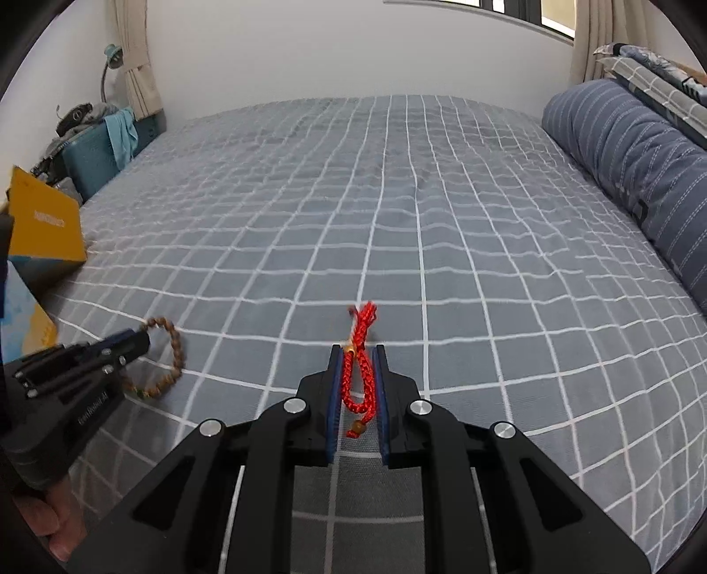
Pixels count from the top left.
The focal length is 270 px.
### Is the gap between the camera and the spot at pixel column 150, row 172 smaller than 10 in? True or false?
False.

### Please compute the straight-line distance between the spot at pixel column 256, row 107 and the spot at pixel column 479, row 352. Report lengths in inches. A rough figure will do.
About 40 in, straight-line.

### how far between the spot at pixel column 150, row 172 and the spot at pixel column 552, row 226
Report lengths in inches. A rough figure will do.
Just about 38 in.

